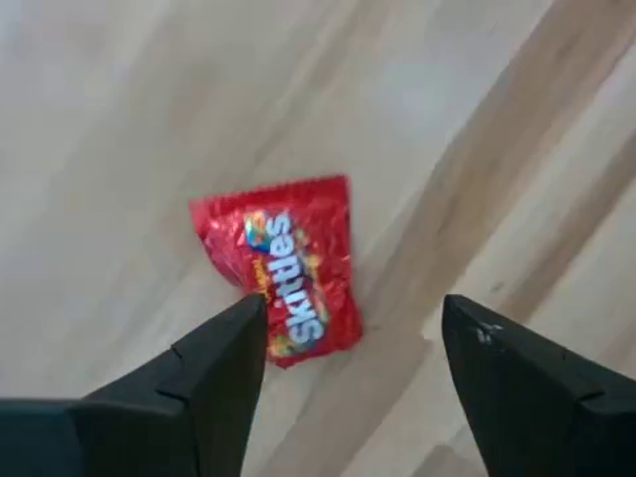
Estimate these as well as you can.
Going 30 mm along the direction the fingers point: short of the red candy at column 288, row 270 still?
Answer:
Yes.
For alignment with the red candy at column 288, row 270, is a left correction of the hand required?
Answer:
Yes.
